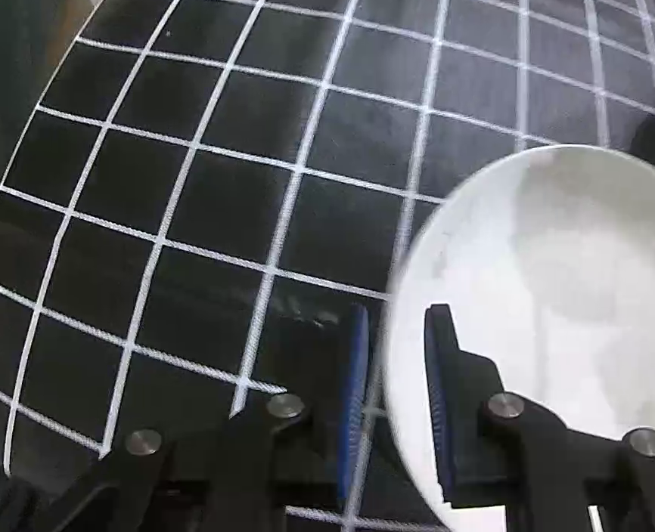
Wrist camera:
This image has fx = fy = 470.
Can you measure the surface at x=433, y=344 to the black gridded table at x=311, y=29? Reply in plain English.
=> From the surface at x=433, y=344 to the black gridded table at x=311, y=29 it is 19.7 centimetres.
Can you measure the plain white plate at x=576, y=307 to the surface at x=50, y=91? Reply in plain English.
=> From the plain white plate at x=576, y=307 to the surface at x=50, y=91 it is 29.4 centimetres.
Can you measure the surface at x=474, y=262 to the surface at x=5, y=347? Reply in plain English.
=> From the surface at x=474, y=262 to the surface at x=5, y=347 it is 21.9 centimetres.
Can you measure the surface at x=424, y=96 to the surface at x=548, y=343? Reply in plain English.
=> From the surface at x=424, y=96 to the surface at x=548, y=343 it is 13.6 centimetres.
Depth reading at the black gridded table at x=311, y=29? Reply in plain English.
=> The black gridded table at x=311, y=29 sits 23.0 centimetres from the camera.
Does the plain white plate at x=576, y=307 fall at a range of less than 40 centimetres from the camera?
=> Yes.
